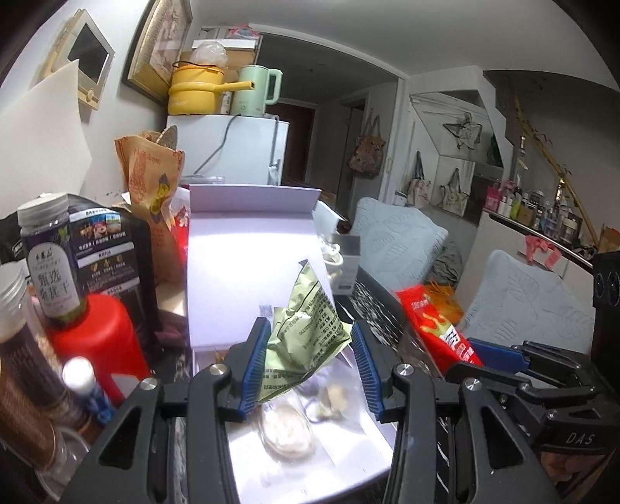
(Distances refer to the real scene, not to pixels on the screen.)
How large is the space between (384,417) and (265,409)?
237 millimetres

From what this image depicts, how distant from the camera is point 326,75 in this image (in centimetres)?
190.9

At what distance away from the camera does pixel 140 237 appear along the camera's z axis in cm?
25.4

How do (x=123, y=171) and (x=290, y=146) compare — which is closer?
(x=123, y=171)

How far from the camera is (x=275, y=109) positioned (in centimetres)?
316.6

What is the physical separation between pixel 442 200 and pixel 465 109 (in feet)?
3.659

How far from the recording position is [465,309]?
1.508 metres

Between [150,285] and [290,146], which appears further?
[290,146]

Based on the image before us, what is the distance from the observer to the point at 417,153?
184.5 centimetres

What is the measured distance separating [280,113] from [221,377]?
397.1 cm

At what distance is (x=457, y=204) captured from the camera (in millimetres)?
2166

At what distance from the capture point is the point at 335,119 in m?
2.998

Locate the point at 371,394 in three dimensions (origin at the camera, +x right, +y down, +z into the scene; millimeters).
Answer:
(23, 48, 76)

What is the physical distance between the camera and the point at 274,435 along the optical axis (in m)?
0.218

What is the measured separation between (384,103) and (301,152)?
2006 mm

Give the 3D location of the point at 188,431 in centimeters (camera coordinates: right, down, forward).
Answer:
(-3.3, 4.6, 4.7)

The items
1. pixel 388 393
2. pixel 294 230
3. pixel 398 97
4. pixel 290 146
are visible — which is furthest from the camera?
pixel 290 146

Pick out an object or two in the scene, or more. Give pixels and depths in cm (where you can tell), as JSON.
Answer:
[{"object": "open white box", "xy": [240, 271], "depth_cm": 34.5}, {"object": "crumpled green snack packet", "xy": [306, 333], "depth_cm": 10.0}, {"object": "red container", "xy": [97, 341]}, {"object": "black bag", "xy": [112, 248], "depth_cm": 22.0}, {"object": "white fridge", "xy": [233, 147], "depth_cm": 83.3}]
